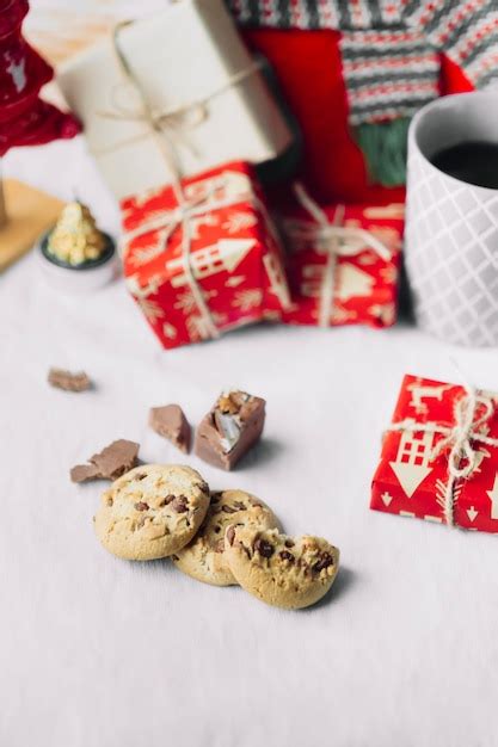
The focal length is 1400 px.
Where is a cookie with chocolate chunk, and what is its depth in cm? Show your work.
Location: (152, 511)
Endpoints: (99, 538), (206, 483)
Size in the image = sqrt((206 - 99)**2 + (538 - 483)**2) = 120 px
Actual size ~ 5.3 cm
Depth = focal length * actual size / size in the image = 1400 * 5.3 / 120 = 61.8 cm
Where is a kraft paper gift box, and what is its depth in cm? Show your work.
Location: (204, 255)
Endpoints: (200, 339), (211, 170)
Size in the image = sqrt((211 - 200)**2 + (339 - 170)**2) = 169 px
Actual size ~ 8.6 cm
Depth = focal length * actual size / size in the image = 1400 * 8.6 / 169 = 71.2 cm
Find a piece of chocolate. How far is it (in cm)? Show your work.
Location: (229, 428)
Endpoints: (206, 461), (253, 396)
Size in the image = sqrt((253 - 206)**2 + (461 - 396)**2) = 80 px
Actual size ~ 3.8 cm
Depth = focal length * actual size / size in the image = 1400 * 3.8 / 80 = 66.5 cm
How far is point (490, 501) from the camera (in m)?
0.627
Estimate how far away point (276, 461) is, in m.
0.676
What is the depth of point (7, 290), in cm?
75.5
